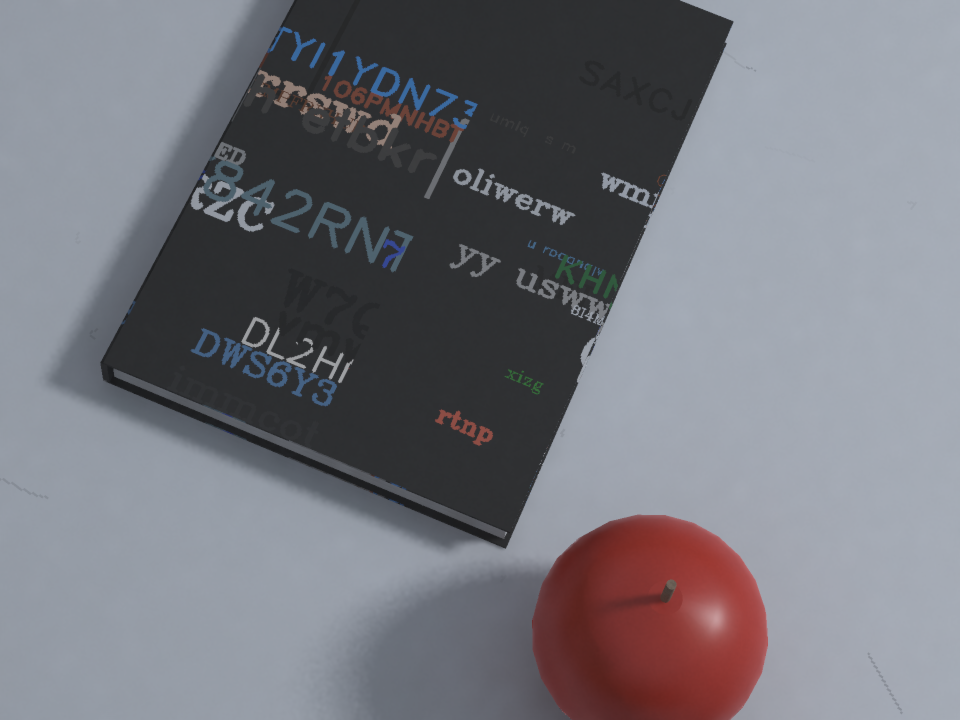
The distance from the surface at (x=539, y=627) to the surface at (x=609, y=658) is 1 inch.
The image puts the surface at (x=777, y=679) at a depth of 25 inches.
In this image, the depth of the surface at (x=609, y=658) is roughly 23 inches.
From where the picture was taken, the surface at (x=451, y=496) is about 25 inches away.
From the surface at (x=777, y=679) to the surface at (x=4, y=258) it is 10 inches.
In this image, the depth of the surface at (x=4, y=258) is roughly 27 inches.
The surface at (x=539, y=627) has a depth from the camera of 24 inches.
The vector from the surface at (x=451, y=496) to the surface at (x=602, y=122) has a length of 5 inches.
